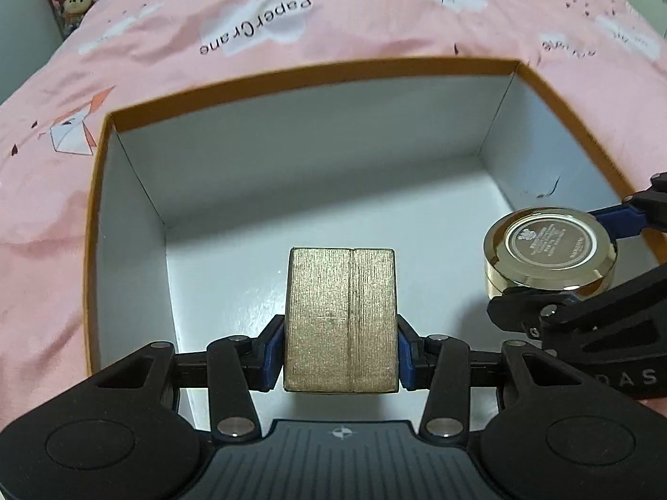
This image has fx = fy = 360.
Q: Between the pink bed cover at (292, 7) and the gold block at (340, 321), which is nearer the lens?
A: the gold block
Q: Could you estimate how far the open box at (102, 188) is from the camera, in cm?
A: 14.8 centimetres
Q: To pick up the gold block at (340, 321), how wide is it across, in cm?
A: 4.0 centimetres
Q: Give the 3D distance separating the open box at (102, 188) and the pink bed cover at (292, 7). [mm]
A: 393 millimetres
